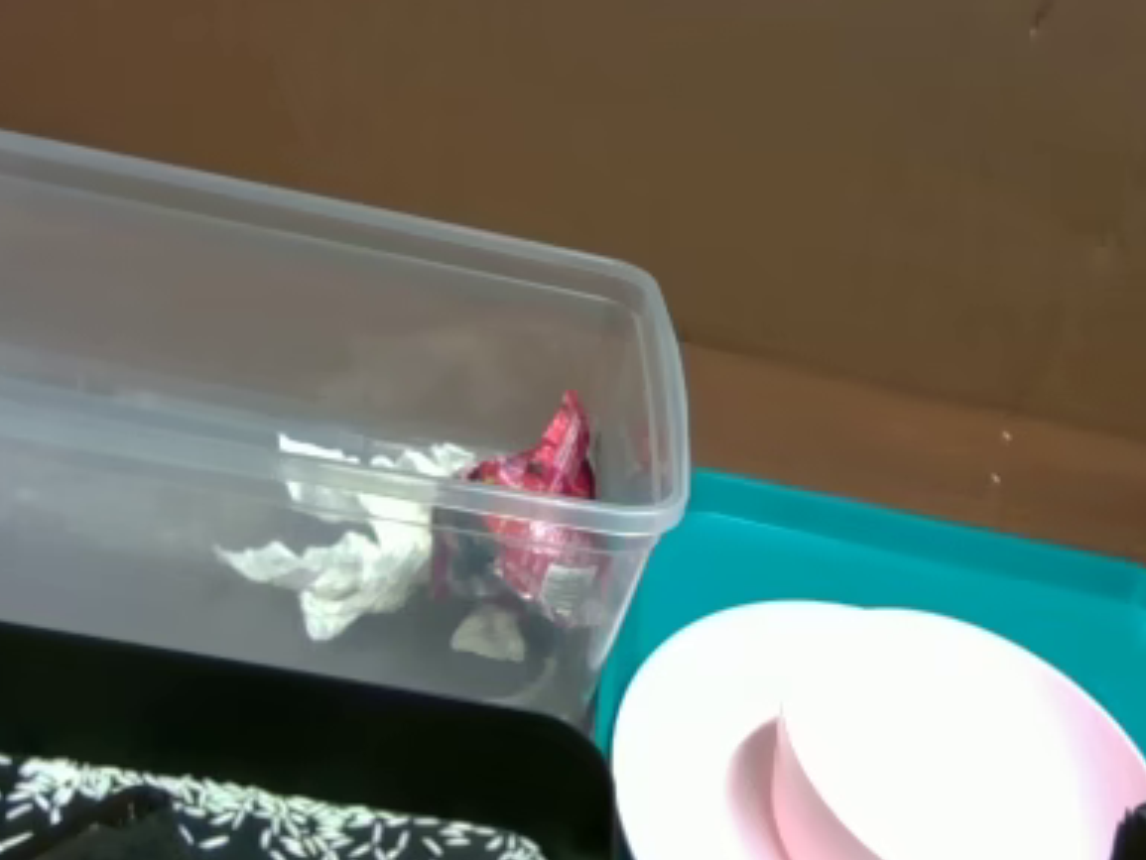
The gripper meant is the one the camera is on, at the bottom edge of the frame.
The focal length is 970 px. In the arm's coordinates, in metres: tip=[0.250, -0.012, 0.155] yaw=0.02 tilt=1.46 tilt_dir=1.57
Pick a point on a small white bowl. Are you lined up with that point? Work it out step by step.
Small white bowl: pixel (962, 778)
Going straight down, the gripper lands: below the image
Offset right in the image ≈ 0.126 m
Offset up in the image ≈ 0.137 m
Image right, in the arm's axes = (cos(yaw), sin(yaw)) = (cos(0.02), sin(0.02)) = (1.000, 0.020)
Image up, in the arm's axes = (-sin(yaw), cos(yaw)) = (-0.020, 1.000)
Move = offset right * image right + offset up * image up = 0.126 * (1.000, 0.020) + 0.137 * (-0.020, 1.000) = (0.123, 0.140) m
Goal = tip + move = (0.250, -0.012) + (0.123, 0.140) = (0.373, 0.128) m
Length of the move = sqrt(0.123^2 + 0.140^2) = 0.186 m
Lined up (within 0.02 m)? 0.186 >= 0.02, so no
